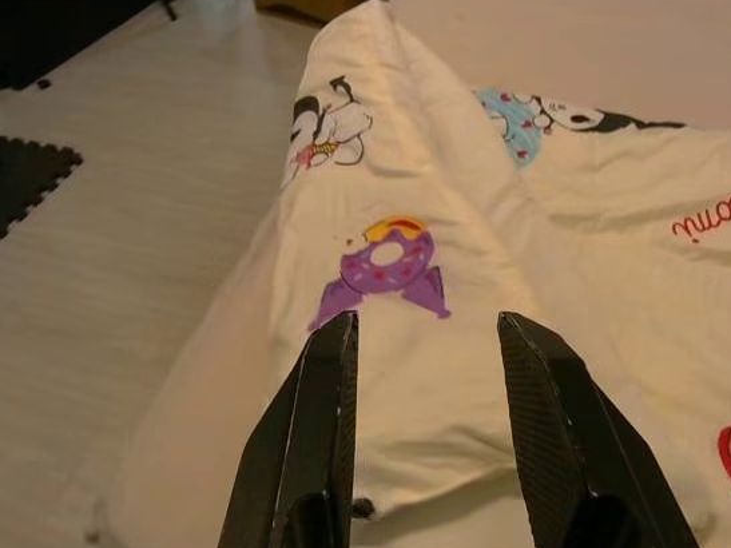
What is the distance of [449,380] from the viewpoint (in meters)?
0.36

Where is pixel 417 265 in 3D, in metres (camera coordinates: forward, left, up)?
(0.452, -0.044, 0.007)

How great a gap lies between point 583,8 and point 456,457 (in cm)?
87.4

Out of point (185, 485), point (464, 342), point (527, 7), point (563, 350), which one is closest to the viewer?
point (563, 350)

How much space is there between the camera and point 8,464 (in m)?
0.92

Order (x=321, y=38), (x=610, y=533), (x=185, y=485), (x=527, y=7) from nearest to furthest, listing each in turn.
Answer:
(x=610, y=533) < (x=185, y=485) < (x=321, y=38) < (x=527, y=7)

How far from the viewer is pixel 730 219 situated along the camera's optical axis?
54.3 cm

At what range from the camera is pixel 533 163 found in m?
0.61

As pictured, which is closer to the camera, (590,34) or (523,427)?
(523,427)

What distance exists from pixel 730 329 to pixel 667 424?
0.13 metres

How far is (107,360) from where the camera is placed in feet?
3.35

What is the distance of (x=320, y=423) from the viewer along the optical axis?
0.08 m

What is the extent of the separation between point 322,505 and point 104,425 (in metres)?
0.99

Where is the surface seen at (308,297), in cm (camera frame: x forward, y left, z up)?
(47.7, 4.8, -2.1)

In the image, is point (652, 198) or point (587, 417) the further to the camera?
point (652, 198)

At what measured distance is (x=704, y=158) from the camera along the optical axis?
0.59 metres

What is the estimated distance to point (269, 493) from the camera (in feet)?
0.23

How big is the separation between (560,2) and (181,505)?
3.122 feet

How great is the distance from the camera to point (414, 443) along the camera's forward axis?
34.0cm

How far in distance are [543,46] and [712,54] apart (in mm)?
258

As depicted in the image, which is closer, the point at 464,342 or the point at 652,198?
the point at 464,342

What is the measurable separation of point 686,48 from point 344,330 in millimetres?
942

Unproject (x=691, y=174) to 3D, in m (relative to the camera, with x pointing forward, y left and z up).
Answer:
(0.577, -0.354, 0.108)
